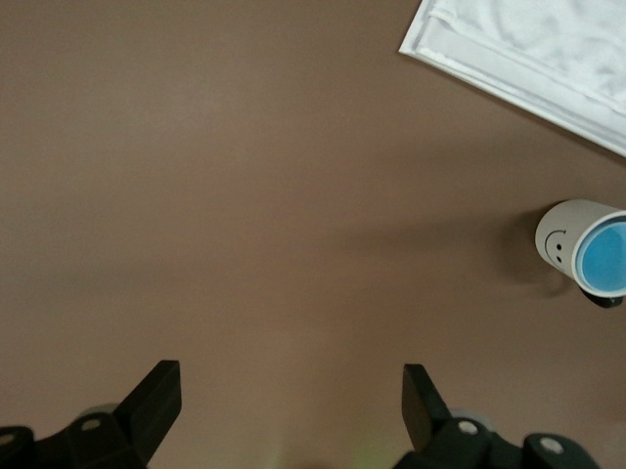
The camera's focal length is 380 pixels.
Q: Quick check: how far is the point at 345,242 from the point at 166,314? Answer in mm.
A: About 265 mm
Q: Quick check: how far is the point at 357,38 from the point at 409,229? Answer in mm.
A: About 228 mm
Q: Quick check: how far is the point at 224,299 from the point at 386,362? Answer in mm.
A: About 243 mm
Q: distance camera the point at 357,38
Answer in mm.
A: About 414 mm
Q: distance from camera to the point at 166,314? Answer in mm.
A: About 520 mm
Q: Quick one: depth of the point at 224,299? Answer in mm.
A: About 511 mm
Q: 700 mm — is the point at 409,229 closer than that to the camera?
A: Yes
